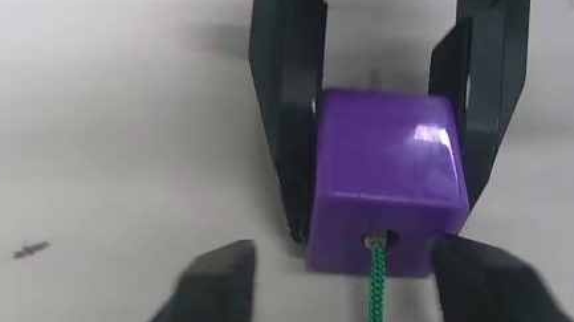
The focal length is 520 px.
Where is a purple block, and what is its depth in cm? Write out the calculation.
Position in the image: (390, 161)
Edge pixels: (315, 178), (466, 191)
Apparent span = √((466 − 315)² + (191 − 178)²) = 152 px
Physical span ≈ 2.9 cm
Depth = focal length × physical span / apparent span = 520 × 2.9 / 152 = 9.9 cm
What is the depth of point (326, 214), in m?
0.099
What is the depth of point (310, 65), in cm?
10.7
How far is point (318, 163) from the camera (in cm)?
10.2
